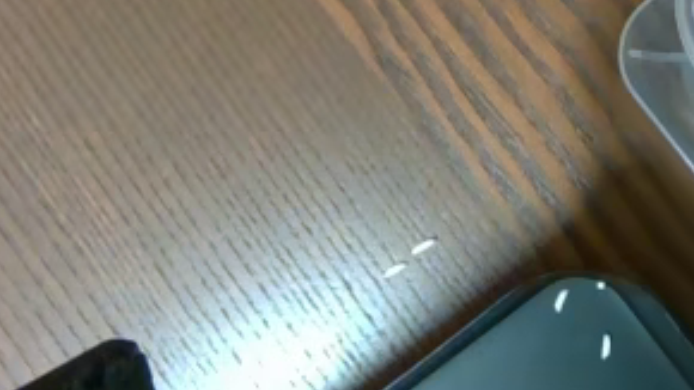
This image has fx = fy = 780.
- the spot at pixel (276, 297) z distance from camera: 9.4 in
- the spot at pixel (618, 144) to the spot at pixel (242, 92) straight line: 4.4 in
- dist the spot at pixel (659, 314) to the spot at pixel (295, 312): 4.1 in
- sensor-to-spot at pixel (242, 92) distance: 9.4 in
- farthest of the spot at pixel (108, 8) and the spot at pixel (659, 314): The spot at pixel (108, 8)
